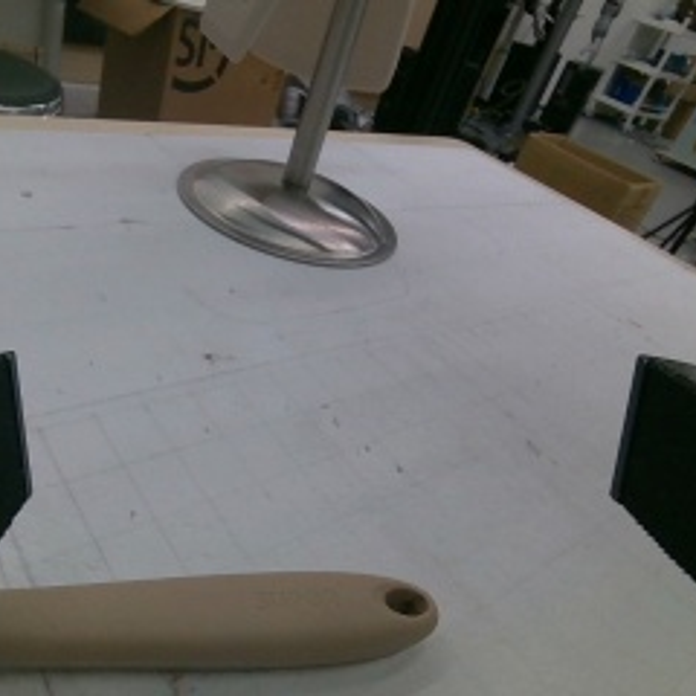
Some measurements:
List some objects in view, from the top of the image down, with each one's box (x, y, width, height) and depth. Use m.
- brown cardboard box: [78, 0, 206, 125], 1.654 m
- round metal stand: [180, 0, 217, 267], 0.397 m
- brown cardboard box: [516, 133, 145, 99], 2.040 m

